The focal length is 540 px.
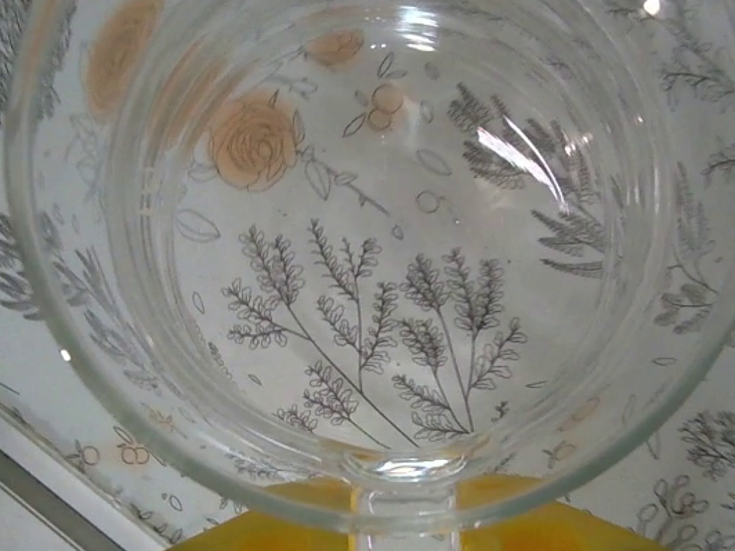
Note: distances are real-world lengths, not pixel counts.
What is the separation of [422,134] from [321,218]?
38 mm

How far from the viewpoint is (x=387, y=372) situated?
0.154 m

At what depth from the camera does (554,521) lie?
0.069 metres

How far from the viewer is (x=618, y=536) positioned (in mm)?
65

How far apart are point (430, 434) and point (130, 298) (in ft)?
0.317

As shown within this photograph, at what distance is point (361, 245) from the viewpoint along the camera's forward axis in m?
0.157

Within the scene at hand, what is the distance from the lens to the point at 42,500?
169 millimetres

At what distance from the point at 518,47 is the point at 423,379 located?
3.84 inches

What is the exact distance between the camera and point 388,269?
15.5 centimetres

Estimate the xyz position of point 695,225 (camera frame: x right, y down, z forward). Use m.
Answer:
(0.089, -0.014, 0.141)

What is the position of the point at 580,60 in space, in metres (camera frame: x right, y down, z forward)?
(0.059, -0.060, 0.148)

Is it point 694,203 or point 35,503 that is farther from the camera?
point 35,503

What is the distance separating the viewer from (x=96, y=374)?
164 mm

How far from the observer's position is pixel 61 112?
16.9cm

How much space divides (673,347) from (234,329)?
4.89 inches

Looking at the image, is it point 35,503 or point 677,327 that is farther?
point 35,503
